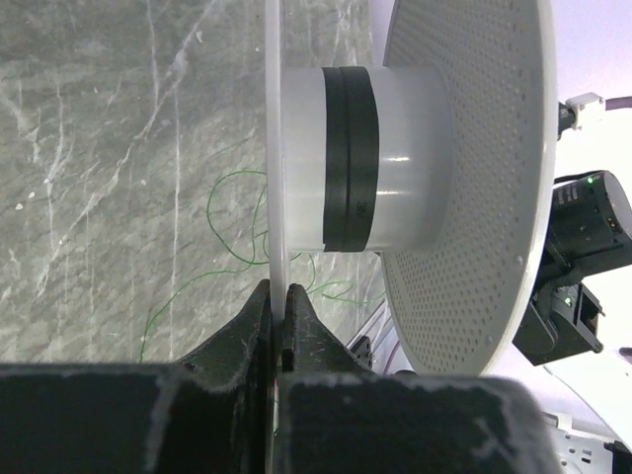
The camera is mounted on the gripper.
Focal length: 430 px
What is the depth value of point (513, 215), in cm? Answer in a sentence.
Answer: Along the camera's viewing axis, point (513, 215) is 12 cm out.
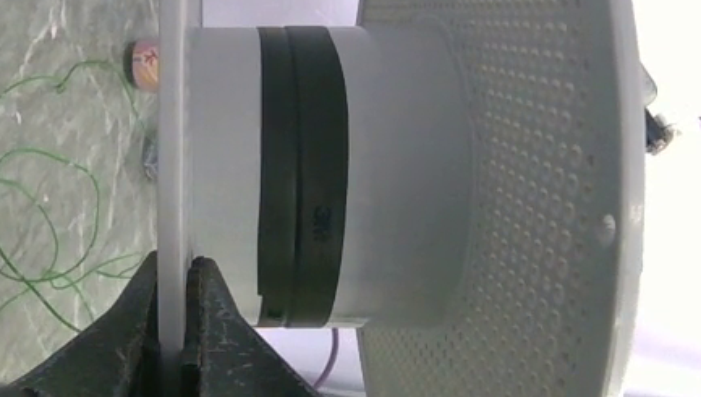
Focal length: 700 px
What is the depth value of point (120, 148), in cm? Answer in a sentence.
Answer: Along the camera's viewing axis, point (120, 148) is 59 cm out.
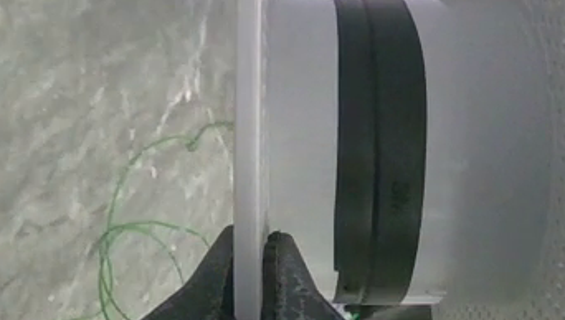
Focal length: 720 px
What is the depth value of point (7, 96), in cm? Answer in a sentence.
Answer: Along the camera's viewing axis, point (7, 96) is 41 cm out.
